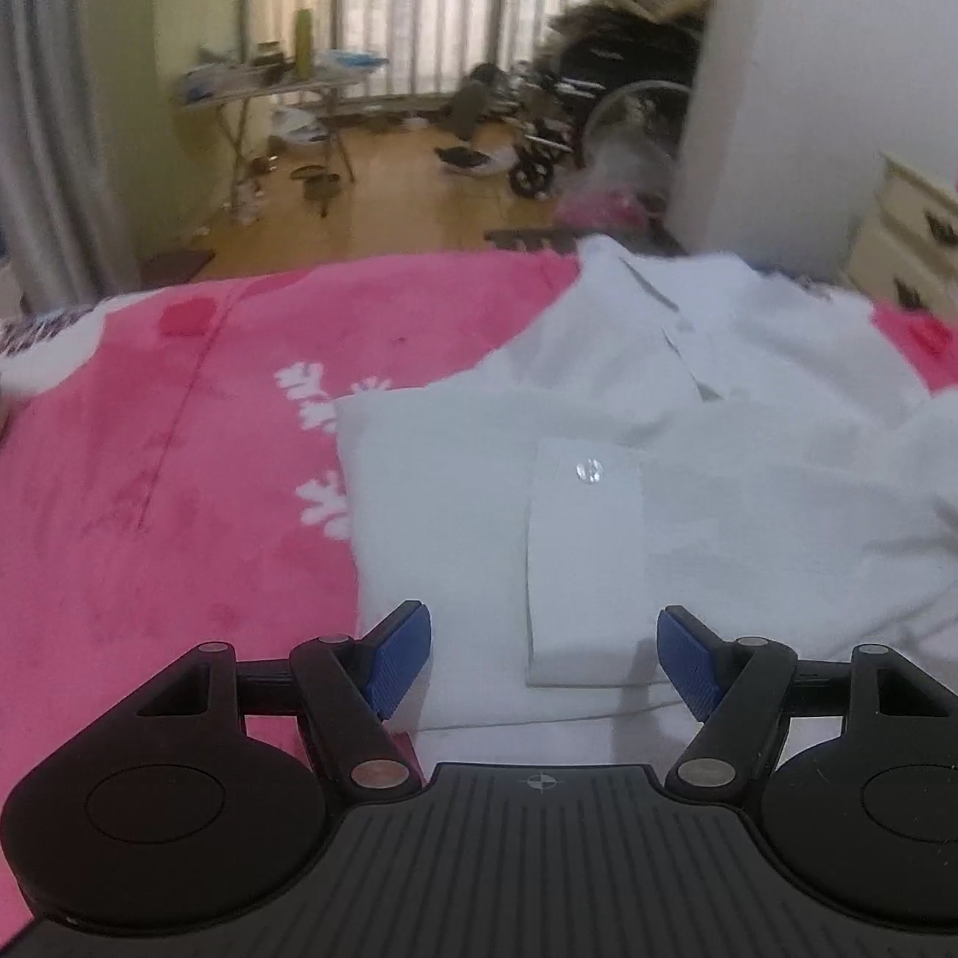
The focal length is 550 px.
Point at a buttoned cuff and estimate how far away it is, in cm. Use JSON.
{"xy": [586, 561], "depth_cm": 20.1}
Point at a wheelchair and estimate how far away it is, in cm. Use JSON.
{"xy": [579, 126], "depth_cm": 141.4}
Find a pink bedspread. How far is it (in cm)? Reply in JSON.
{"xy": [159, 472], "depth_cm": 22.2}
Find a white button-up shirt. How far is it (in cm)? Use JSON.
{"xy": [690, 472], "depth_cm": 23.1}
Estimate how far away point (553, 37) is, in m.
1.258
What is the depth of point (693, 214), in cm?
131.0
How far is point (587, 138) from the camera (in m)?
1.403
